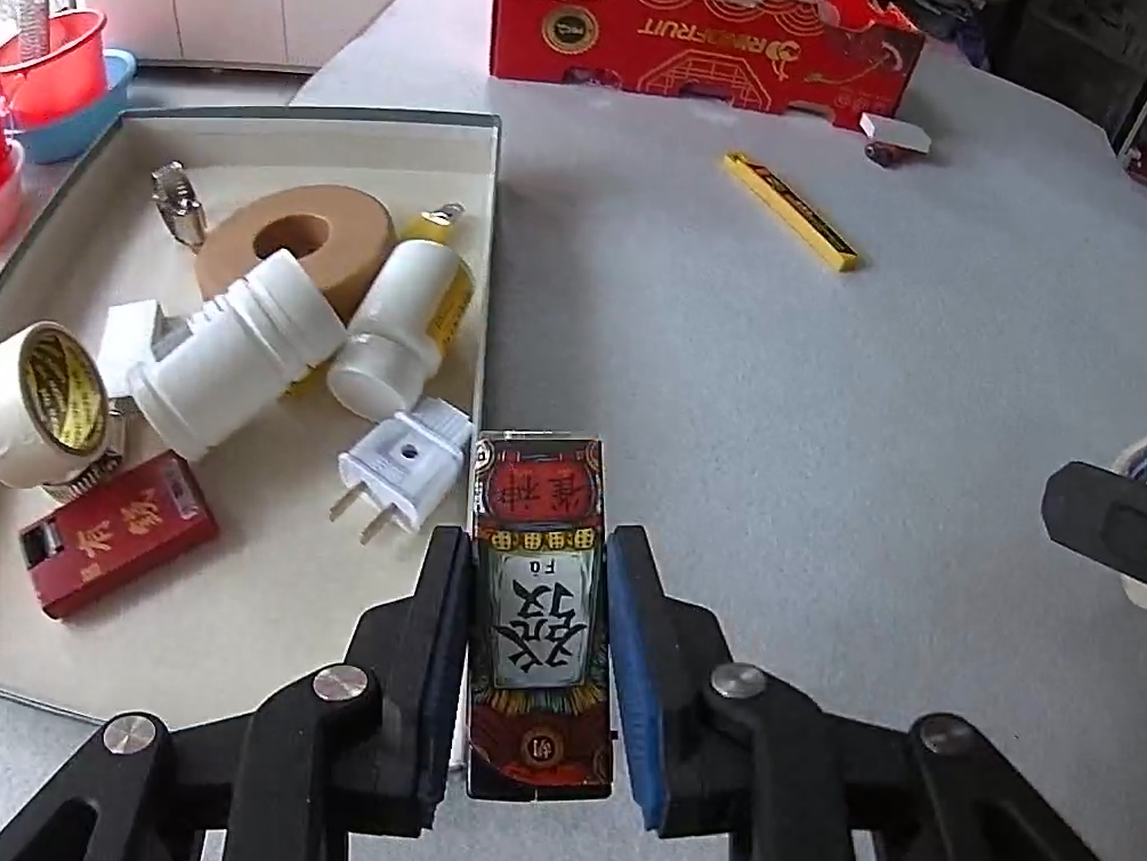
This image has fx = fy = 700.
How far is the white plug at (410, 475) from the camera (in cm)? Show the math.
Physical span ≈ 3.2 cm
Edges: (363, 438), (441, 499)
Apparent span = √((441 - 363)² + (499 - 438)²) = 99 px
Distance from the camera = focal length × physical span / apparent span = 700 × 3.2 / 99 = 22.6 cm
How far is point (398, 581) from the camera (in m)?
0.210
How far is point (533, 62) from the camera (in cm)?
42.1
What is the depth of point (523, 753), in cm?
10.1
